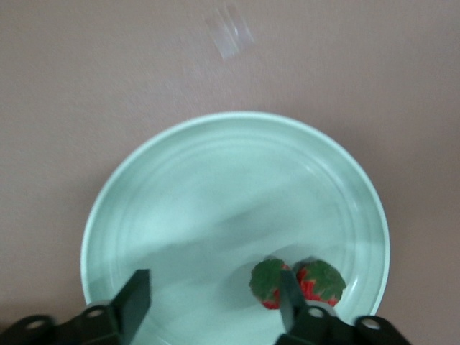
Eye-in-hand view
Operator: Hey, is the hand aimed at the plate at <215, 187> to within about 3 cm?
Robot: no
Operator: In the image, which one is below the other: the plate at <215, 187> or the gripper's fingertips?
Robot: the gripper's fingertips
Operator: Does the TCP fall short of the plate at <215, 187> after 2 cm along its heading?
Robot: yes
